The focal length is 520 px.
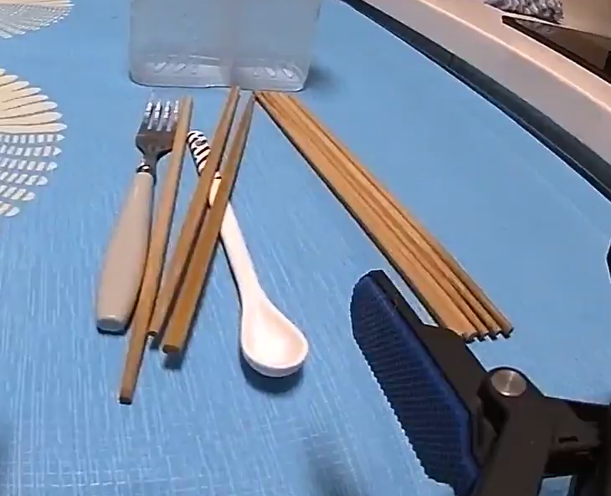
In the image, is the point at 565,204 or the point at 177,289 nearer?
the point at 177,289

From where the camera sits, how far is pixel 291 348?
7.16 inches

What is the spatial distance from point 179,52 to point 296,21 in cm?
9.4

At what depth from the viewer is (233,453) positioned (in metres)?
0.158

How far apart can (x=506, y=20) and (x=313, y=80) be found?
30.6cm

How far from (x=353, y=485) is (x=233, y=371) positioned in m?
0.061

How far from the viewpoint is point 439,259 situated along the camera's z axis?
0.258 metres

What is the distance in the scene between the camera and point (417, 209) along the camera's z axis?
295 mm

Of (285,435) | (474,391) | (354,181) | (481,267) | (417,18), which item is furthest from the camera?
(417,18)

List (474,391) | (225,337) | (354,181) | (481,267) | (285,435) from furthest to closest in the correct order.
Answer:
(354,181), (481,267), (225,337), (285,435), (474,391)

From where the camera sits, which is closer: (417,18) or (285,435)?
(285,435)

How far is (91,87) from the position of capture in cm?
33.3

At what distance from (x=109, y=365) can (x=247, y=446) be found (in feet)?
0.186

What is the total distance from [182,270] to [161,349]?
4.2 cm

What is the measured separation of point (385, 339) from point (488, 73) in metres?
0.445

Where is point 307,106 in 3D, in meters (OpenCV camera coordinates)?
(0.003, -0.105, 0.380)

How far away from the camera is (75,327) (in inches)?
7.08

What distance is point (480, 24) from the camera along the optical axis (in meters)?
0.505

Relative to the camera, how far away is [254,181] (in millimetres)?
282

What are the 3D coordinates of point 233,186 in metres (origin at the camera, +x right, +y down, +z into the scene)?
(-0.039, -0.033, 0.275)

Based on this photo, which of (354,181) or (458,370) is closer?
(458,370)

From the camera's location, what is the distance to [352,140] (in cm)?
34.7

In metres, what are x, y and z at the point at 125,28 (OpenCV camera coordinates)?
(-0.171, -0.213, 0.445)
